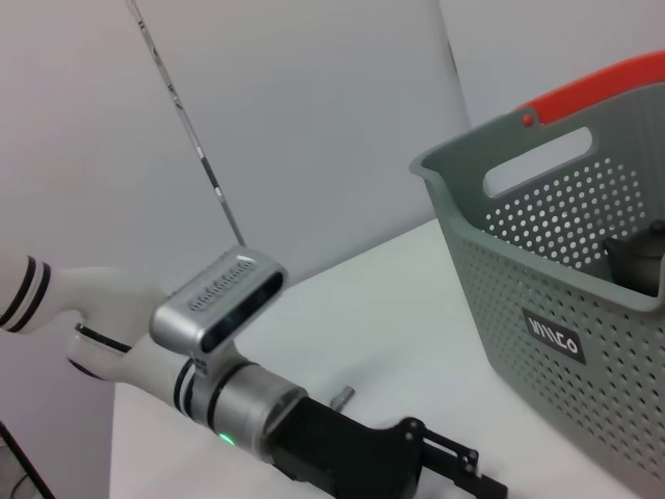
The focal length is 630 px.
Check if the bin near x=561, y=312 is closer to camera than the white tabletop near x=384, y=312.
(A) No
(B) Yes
(B) Yes
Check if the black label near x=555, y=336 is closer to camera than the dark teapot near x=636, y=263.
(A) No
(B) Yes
(B) Yes
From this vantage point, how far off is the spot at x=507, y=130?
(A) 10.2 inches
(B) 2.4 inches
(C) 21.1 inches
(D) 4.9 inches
(C) 21.1 inches
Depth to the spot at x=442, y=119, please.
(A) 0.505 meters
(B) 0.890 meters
(B) 0.890 meters
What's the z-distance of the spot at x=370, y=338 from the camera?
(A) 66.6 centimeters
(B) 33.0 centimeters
(A) 66.6 centimeters
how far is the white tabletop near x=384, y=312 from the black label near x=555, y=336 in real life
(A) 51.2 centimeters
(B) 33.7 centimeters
(B) 33.7 centimeters
